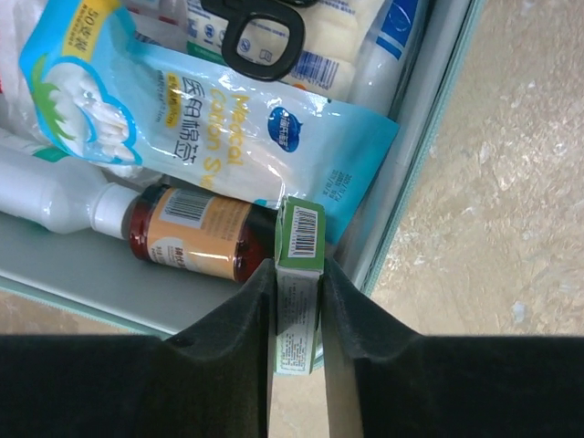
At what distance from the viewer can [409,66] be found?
0.553ft

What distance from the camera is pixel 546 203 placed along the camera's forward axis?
0.212 metres

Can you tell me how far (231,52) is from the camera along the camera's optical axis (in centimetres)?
16.1

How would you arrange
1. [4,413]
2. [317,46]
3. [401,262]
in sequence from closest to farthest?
[4,413] → [317,46] → [401,262]

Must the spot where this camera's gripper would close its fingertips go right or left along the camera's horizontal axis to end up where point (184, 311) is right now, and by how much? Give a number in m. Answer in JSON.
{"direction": "left", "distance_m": 0.057}

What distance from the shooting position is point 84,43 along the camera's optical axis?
167mm

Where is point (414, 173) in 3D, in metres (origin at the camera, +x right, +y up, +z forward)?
(0.044, 0.016, 0.141)

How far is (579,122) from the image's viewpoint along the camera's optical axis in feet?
0.639

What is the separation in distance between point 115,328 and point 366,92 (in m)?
0.260

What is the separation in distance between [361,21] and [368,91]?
0.090ft

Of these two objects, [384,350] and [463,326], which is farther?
[463,326]

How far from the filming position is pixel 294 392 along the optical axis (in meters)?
0.295

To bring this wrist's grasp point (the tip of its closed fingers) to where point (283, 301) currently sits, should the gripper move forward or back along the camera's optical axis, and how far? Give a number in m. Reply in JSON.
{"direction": "back", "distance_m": 0.020}

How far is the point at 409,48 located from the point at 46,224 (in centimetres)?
20.6

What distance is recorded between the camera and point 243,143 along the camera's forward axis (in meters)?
0.190

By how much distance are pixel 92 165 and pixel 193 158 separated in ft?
0.246

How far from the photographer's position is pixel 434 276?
24.0cm

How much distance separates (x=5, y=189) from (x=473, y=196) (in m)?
0.255

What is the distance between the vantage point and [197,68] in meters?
0.172

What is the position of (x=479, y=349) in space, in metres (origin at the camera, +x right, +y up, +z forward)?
(0.016, -0.011, 0.033)

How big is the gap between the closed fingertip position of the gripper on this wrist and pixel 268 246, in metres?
0.061

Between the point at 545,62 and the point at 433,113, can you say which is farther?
the point at 545,62

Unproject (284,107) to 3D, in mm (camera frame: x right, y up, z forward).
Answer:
(-3, 48, 170)

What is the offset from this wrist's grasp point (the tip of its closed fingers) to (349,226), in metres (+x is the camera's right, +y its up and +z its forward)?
(0.027, 0.014, 0.055)

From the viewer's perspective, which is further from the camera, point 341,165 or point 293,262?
point 341,165

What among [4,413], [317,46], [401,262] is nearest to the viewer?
[4,413]

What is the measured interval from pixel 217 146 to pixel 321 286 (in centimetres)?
9.6
